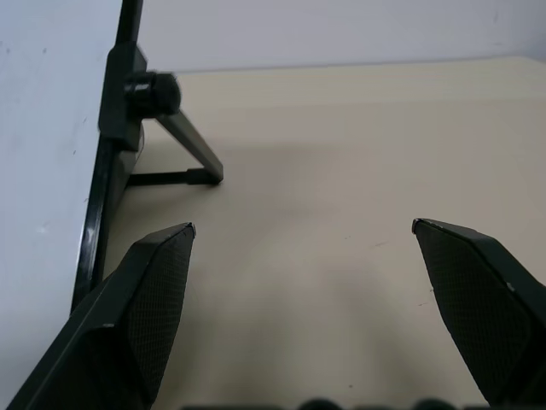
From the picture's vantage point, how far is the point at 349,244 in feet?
0.580

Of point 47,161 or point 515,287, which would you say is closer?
point 515,287

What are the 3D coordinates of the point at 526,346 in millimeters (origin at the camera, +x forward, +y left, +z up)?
(61, -47, -26)

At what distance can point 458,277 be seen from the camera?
0.078 metres

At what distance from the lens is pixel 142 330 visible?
6.5 cm

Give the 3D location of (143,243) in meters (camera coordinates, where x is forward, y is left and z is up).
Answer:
(0.079, 0.029, -0.009)

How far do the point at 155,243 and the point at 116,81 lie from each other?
66 millimetres

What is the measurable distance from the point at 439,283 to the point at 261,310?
81 mm

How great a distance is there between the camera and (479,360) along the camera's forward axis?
7.2 cm

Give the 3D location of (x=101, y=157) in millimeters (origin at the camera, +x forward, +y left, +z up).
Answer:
(110, 55, 15)

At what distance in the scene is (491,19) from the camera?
394mm

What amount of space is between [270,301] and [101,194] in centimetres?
8.4

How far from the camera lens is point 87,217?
0.105 m

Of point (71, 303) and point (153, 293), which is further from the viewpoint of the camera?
point (71, 303)

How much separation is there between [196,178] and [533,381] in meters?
0.201

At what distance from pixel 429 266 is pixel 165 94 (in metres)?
0.098

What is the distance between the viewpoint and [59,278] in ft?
0.328

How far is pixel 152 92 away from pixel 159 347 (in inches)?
3.06

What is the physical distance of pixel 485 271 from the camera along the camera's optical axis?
0.069m

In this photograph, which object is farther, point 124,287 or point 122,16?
point 122,16

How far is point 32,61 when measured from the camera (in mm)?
124
